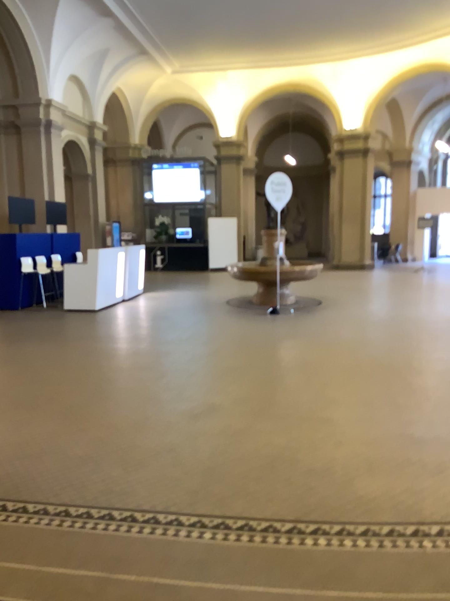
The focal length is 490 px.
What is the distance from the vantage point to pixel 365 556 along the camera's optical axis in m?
2.28

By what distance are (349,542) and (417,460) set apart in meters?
1.07

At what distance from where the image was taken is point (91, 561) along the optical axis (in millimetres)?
2260

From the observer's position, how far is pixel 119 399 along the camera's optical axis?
14.4 ft

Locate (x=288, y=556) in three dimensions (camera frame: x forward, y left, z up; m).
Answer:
(2.29, -0.30, -1.22)

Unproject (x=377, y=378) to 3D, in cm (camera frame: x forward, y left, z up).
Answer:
(491, -153, -84)

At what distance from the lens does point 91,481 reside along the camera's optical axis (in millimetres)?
2971

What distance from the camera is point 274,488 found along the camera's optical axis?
289 centimetres

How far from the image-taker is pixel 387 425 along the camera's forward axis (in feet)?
12.5

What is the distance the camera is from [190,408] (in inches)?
165

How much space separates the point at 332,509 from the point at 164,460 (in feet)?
3.76

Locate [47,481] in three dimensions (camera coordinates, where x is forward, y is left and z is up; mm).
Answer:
(2973, 1074, -1134)

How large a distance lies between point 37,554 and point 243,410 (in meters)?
2.11

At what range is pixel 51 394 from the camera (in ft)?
14.8

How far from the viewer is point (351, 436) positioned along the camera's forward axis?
11.8ft

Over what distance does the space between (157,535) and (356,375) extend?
10.1 ft
